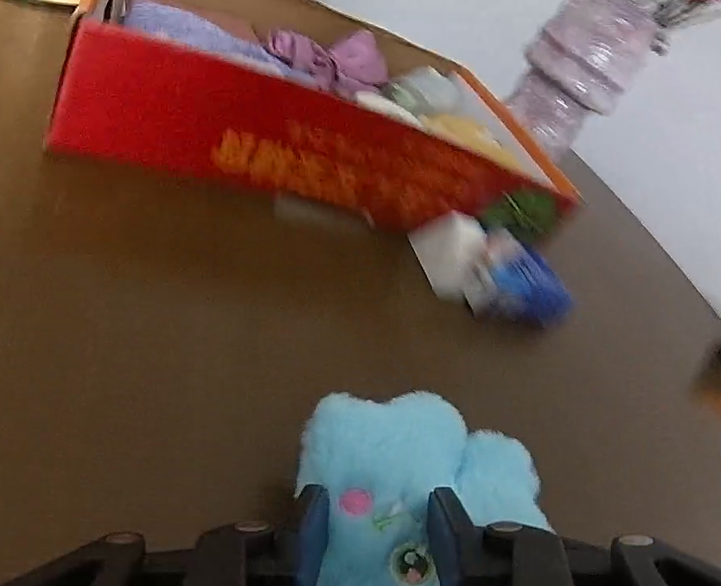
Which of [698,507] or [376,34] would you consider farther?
[376,34]

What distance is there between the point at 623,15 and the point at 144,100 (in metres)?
0.58

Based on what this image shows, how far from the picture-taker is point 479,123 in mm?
447

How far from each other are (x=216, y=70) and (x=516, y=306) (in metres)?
0.21

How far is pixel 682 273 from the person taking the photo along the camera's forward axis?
70.1 cm

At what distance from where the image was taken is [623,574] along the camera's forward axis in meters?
0.08

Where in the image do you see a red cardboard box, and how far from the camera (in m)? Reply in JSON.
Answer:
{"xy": [259, 132], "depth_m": 0.286}

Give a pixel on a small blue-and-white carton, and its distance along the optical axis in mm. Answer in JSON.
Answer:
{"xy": [498, 271], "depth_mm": 332}

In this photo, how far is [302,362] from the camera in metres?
0.24

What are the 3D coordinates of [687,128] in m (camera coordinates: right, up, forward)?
(0.465, 0.249, 0.747)

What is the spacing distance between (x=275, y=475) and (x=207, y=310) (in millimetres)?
77

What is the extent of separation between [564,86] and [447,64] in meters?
0.22

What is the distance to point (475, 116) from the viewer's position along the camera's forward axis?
49.8cm

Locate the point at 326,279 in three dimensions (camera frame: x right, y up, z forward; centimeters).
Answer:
(-1.7, 0.7, 29.0)

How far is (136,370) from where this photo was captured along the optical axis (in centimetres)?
19.6

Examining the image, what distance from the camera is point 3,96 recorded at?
273 mm

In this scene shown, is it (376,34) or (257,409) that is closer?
(257,409)

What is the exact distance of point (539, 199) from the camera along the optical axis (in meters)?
0.36

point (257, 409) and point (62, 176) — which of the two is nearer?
point (257, 409)

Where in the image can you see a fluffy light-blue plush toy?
[410, 523]
